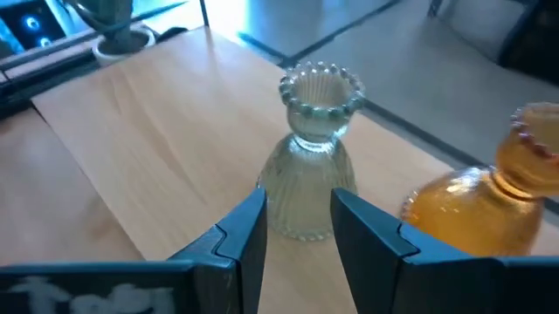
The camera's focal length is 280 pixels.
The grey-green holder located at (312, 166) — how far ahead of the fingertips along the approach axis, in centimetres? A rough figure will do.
4 centimetres
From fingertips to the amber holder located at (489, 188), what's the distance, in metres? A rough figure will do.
0.10 metres
